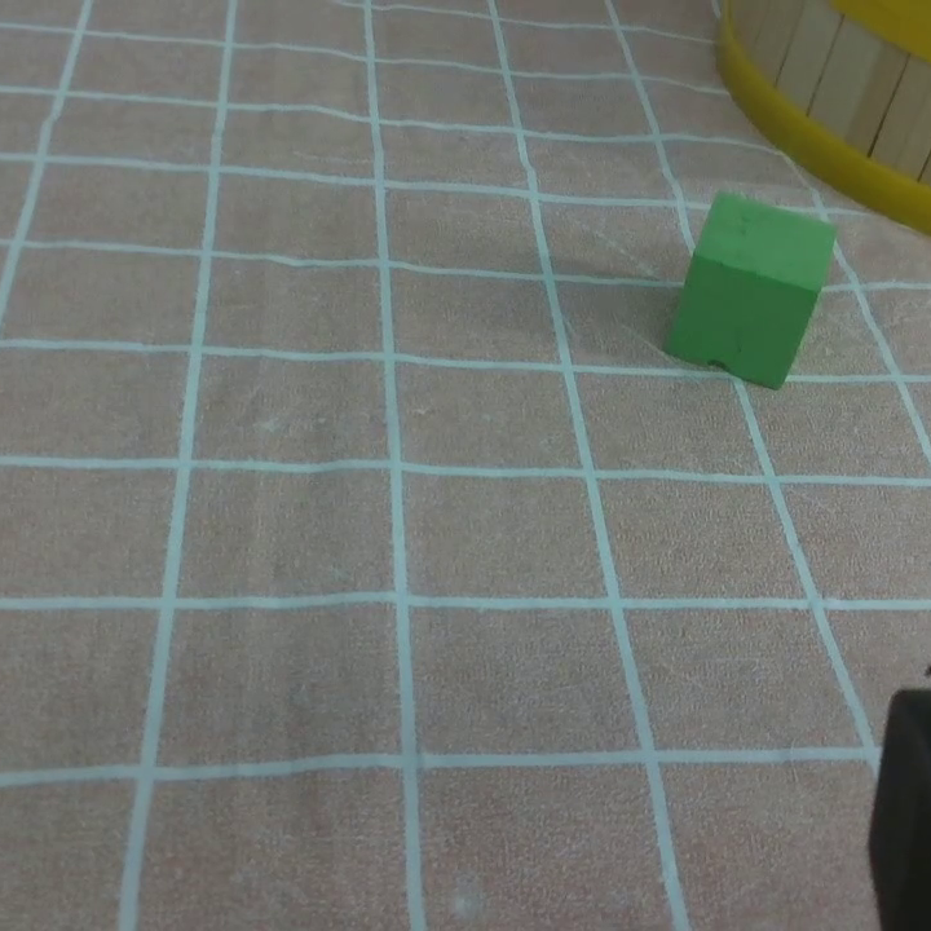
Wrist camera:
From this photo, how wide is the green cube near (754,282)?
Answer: about 3.4 centimetres
